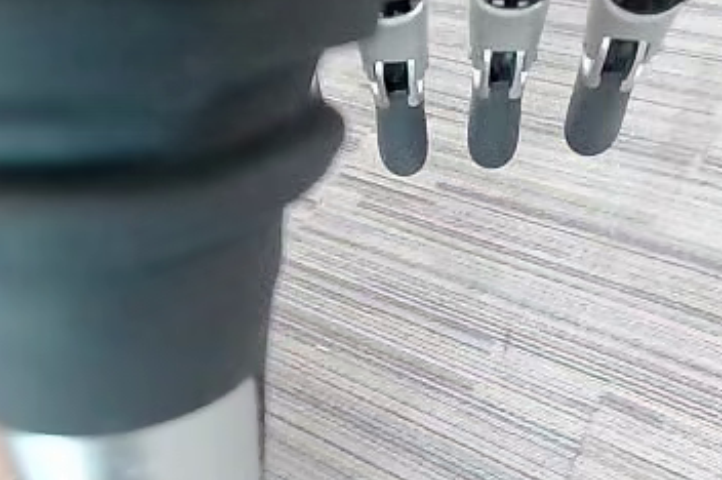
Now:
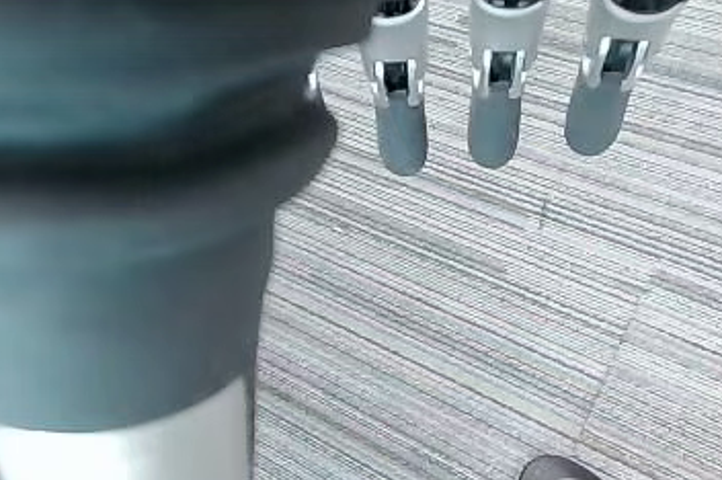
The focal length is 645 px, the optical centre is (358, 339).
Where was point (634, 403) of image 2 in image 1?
out of view
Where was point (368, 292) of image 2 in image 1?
[346, 405]
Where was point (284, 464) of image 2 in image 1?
out of view
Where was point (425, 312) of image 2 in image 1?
[398, 424]
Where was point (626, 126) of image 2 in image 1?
[572, 273]
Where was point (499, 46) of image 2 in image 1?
on the gripper
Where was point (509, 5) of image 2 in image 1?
on the gripper
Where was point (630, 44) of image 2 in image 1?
on the gripper
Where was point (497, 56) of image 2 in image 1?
on the gripper
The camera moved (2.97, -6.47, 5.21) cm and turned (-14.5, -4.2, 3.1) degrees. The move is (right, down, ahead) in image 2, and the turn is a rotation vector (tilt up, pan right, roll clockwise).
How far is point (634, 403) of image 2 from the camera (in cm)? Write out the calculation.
Match in image 1: out of view, so can't triangulate
Depth by eye ≈ 57.3 cm
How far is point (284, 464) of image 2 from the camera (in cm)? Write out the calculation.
Match in image 1: out of view, so can't triangulate
Depth by eye ≈ 65.9 cm
